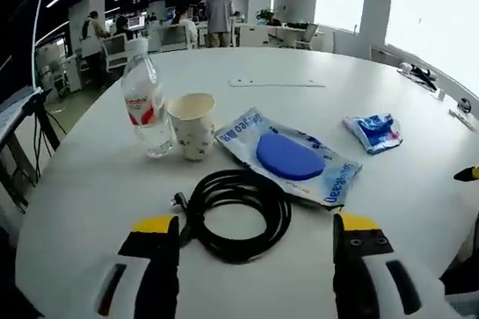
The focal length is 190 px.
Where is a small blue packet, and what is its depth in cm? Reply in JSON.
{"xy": [325, 189], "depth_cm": 21.5}
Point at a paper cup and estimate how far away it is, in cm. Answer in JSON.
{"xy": [189, 112], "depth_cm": 26.9}
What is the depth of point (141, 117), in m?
0.209
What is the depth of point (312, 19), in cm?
397.6
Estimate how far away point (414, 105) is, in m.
0.542
